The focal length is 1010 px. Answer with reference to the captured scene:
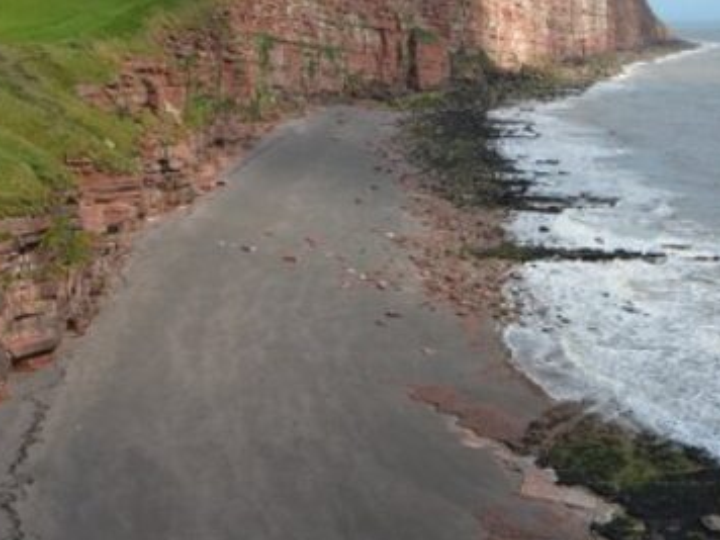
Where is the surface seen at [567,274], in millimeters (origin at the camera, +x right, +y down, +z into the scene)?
(7576, 145, 37849)

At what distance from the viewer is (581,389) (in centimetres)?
2713

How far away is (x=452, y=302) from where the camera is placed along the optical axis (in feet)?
110

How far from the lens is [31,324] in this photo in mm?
25269

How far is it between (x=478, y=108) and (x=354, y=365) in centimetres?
5491

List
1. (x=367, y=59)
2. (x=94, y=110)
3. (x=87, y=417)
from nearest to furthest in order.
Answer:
(x=87, y=417) < (x=94, y=110) < (x=367, y=59)

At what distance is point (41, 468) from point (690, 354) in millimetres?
18398

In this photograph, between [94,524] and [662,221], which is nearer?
[94,524]

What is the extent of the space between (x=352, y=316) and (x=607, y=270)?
1194 cm

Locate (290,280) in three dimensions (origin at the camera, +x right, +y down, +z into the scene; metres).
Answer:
(-2.38, 0.34, 34.26)

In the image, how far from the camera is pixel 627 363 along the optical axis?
29051 mm

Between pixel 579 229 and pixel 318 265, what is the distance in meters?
14.2

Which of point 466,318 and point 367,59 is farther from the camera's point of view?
point 367,59

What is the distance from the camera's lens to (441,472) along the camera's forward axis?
22220mm

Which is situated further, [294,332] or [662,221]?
[662,221]

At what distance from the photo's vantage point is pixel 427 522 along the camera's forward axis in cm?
2016

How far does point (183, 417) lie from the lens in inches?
933

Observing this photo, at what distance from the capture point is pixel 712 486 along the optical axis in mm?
22136

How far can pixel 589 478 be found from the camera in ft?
73.7

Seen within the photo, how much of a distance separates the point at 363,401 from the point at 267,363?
10.5 ft

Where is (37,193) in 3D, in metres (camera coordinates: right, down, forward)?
(-8.42, -2.01, 25.96)

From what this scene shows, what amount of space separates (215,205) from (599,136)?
127 feet

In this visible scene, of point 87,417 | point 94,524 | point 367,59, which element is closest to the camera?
point 94,524
